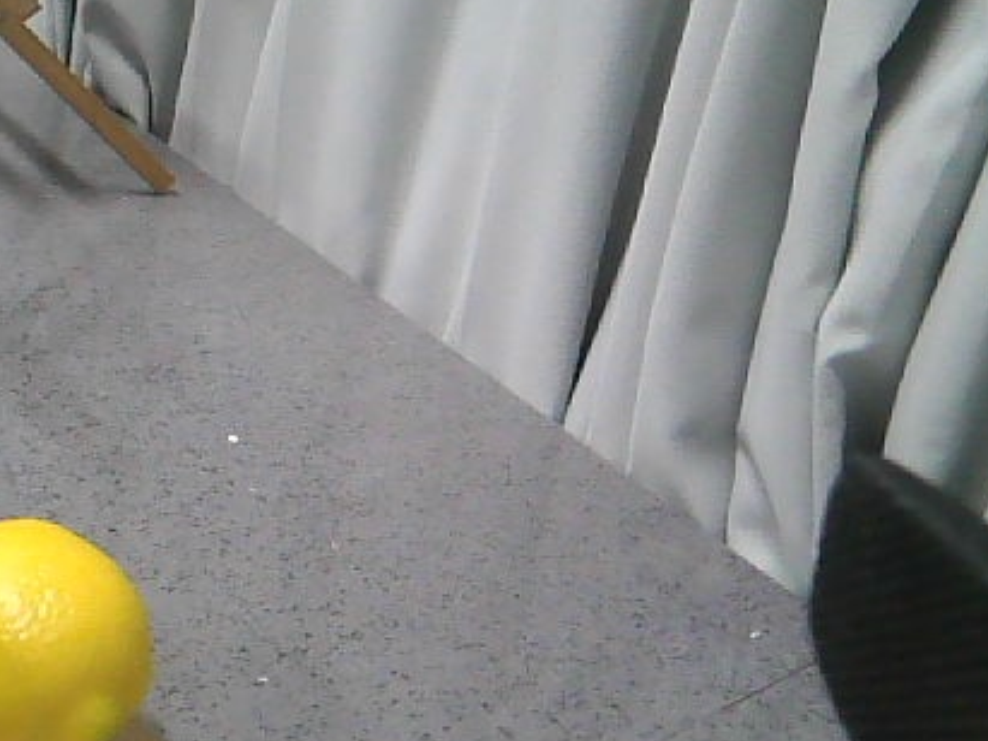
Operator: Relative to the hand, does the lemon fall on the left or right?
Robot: left
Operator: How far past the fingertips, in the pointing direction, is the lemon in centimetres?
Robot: 16.9cm
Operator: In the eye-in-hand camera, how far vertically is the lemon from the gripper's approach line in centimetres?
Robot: down by 16.5cm
